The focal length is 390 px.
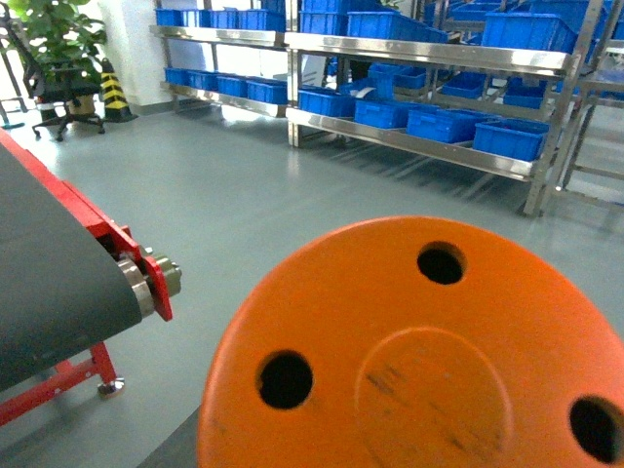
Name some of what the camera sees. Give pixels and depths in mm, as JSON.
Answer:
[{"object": "orange cap", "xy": [419, 351], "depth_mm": 78}]

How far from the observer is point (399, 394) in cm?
7.4

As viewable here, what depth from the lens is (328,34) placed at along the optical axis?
2689 mm

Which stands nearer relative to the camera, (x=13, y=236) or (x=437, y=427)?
(x=437, y=427)

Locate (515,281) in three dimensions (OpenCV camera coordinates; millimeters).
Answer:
(44, 9, 88)

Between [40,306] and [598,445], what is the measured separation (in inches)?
20.82

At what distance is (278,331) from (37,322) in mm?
476

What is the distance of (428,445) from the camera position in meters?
0.069

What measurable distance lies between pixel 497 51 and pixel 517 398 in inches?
95.32

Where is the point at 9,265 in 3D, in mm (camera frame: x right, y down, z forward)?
(-393, 29, 493)

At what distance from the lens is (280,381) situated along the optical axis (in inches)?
3.25

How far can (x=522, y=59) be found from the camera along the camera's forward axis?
200.1 cm

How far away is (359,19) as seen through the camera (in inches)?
98.54

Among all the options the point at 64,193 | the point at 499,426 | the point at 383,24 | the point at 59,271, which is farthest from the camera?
the point at 383,24

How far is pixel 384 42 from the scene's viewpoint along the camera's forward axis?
95.91 inches

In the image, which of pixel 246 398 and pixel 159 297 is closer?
pixel 246 398

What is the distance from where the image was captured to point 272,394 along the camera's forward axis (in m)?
0.081

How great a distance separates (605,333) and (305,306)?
64 millimetres
